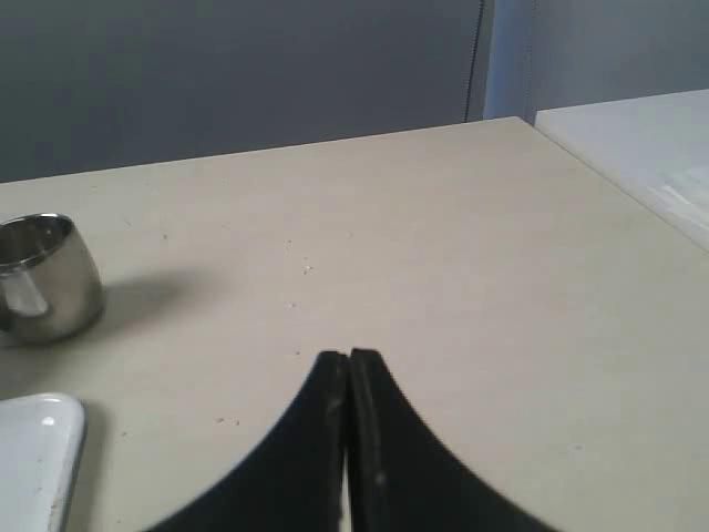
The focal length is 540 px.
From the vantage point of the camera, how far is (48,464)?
299 mm

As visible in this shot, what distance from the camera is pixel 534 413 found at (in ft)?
1.039

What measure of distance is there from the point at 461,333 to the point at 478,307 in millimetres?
30

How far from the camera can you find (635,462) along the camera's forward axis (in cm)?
28.9

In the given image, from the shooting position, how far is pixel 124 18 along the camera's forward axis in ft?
2.451

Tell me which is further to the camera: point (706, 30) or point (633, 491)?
point (706, 30)

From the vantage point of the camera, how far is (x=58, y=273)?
0.373 meters

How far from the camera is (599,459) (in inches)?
11.48

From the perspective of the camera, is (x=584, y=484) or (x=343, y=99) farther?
(x=343, y=99)

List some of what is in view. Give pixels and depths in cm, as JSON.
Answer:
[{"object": "cup", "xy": [43, 277], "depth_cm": 36.7}]

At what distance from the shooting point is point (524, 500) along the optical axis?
10.81 inches

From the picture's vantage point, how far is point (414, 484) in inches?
2.72

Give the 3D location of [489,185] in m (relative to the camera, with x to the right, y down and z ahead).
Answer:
(0.134, -0.057, 0.540)

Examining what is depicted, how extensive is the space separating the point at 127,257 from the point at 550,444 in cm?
35.9

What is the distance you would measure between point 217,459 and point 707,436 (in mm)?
267

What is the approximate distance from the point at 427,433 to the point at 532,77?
3.300 feet

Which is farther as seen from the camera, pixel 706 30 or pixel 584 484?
pixel 706 30

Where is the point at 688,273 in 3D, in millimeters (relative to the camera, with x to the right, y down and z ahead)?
(252, 22, 414)
